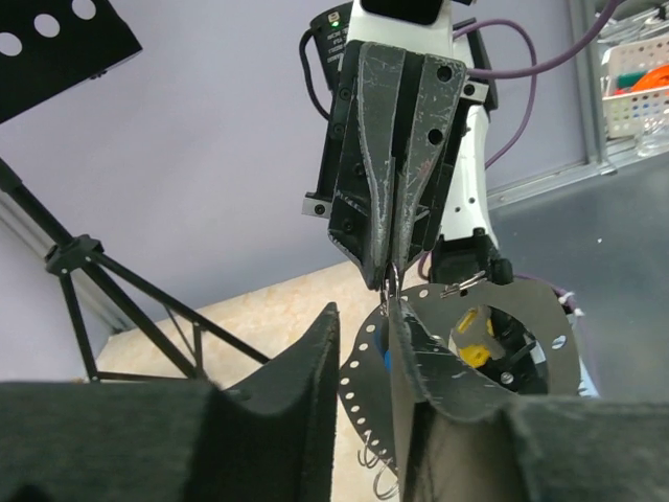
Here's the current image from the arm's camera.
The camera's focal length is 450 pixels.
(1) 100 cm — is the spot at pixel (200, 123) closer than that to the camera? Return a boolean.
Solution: true
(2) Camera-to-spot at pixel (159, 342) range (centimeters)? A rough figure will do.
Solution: 65 cm
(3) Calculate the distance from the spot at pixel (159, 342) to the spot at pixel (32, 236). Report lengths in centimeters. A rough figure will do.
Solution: 44 cm
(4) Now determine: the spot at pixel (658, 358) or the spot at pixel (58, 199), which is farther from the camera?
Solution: the spot at pixel (58, 199)
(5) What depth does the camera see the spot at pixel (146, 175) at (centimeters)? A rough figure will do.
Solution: 80 cm
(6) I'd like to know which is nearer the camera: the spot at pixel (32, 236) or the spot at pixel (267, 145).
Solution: the spot at pixel (267, 145)
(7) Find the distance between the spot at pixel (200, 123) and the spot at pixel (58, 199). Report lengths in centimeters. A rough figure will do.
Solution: 32 cm
